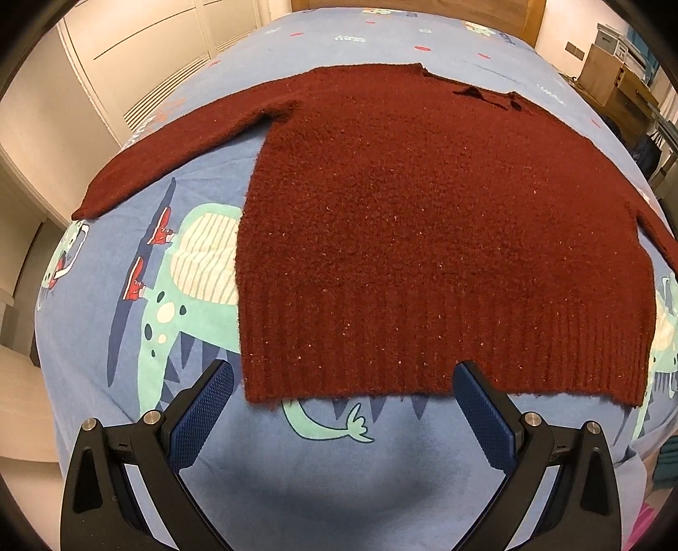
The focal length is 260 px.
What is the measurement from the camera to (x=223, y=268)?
0.19 metres

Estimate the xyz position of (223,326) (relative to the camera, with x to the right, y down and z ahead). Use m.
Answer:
(-0.083, 0.030, 0.170)

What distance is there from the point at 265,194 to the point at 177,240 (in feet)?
0.31

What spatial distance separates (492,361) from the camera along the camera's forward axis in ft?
0.47

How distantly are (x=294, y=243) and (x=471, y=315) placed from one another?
13.0cm

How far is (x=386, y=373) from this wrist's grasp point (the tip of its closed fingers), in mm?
37

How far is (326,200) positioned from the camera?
191 millimetres

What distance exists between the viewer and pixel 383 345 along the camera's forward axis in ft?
0.50

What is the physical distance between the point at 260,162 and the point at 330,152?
0.07 m

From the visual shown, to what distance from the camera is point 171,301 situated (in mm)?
180

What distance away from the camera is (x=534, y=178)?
0.19 m

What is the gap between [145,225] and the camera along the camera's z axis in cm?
21.8

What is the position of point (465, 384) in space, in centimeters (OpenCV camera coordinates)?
(5.1, 4.0, 9.2)

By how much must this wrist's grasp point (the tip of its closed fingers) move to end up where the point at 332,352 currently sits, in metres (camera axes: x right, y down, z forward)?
(-0.005, 0.006, 0.023)

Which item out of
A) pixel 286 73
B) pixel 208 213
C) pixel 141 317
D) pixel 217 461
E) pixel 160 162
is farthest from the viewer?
pixel 286 73

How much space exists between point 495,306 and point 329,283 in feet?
0.37

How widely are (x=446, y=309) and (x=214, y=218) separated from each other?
20.1cm

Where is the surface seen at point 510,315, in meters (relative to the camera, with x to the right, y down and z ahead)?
(0.116, 0.021, 0.149)

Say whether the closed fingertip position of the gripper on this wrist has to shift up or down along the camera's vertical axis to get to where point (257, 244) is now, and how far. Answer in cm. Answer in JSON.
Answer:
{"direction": "up", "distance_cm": 6.5}

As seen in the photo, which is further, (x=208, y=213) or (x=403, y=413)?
(x=208, y=213)

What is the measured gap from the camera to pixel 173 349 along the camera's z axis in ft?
0.54

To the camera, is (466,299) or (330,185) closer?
(466,299)

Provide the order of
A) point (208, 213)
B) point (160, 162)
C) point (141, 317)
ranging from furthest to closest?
point (160, 162), point (208, 213), point (141, 317)

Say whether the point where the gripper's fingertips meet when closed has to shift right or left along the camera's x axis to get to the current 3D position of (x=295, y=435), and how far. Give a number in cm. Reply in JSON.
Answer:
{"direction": "left", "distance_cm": 2.8}

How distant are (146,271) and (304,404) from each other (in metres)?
0.19

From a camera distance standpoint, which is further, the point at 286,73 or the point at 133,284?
the point at 286,73

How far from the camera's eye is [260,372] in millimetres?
150
